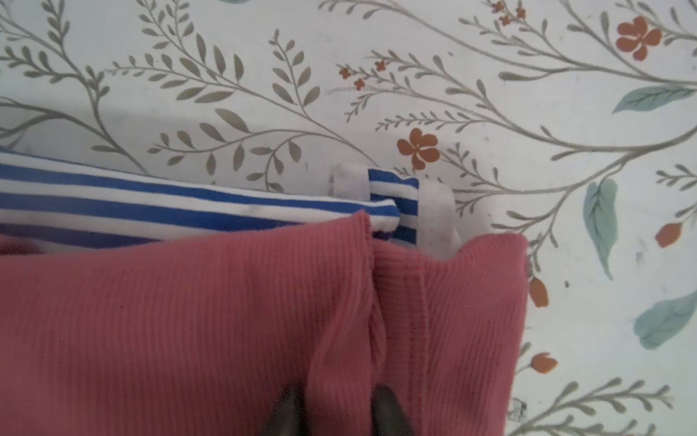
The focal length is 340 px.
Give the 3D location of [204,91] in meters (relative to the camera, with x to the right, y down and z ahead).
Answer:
(-0.057, -0.047, 0.133)

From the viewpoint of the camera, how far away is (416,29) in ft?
0.435

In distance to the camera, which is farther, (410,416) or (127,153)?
(127,153)

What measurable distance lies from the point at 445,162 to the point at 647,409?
0.353ft

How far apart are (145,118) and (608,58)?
0.181 meters

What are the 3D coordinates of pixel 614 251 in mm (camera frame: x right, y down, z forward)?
(97, 11, 126)

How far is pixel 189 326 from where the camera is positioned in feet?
0.284

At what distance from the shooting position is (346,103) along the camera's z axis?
0.131 meters

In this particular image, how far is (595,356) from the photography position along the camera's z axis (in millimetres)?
124

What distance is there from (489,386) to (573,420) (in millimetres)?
56

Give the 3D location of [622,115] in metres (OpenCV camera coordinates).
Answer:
(0.103, -0.036, 0.129)

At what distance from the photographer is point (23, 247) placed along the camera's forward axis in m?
0.108

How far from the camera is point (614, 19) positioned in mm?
131

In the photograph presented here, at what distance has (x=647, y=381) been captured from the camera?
123 millimetres

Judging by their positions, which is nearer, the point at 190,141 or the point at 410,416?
the point at 410,416

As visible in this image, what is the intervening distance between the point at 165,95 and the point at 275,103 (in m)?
0.044

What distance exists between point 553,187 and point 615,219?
0.025 meters

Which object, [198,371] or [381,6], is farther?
[381,6]

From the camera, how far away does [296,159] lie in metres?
0.130

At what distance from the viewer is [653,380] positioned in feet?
0.403

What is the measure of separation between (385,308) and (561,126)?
0.097 meters
